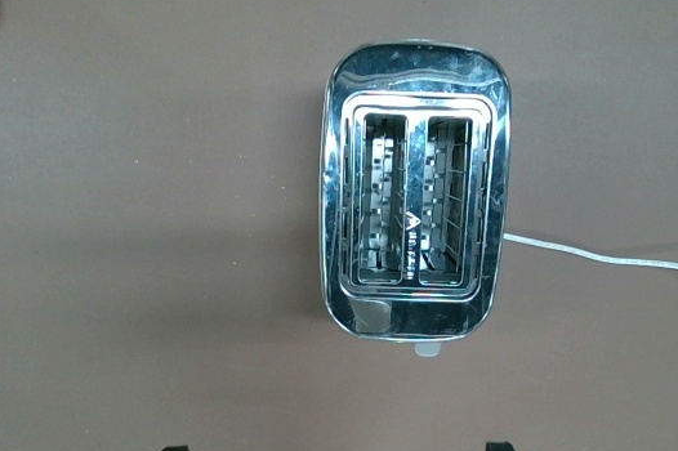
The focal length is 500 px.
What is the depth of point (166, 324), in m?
0.620
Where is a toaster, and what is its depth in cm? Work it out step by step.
Location: (416, 191)
Endpoints: (402, 341), (422, 42)
Size in pixels = √((422 - 402)² + (341 - 42)²) = 300 px
True size ≈ 24.4 cm
Distance from the camera = focal length · true size / size in pixels = 500 · 24.4 / 300 = 40.7 cm
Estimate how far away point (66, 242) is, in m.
0.595
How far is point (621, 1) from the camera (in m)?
0.541
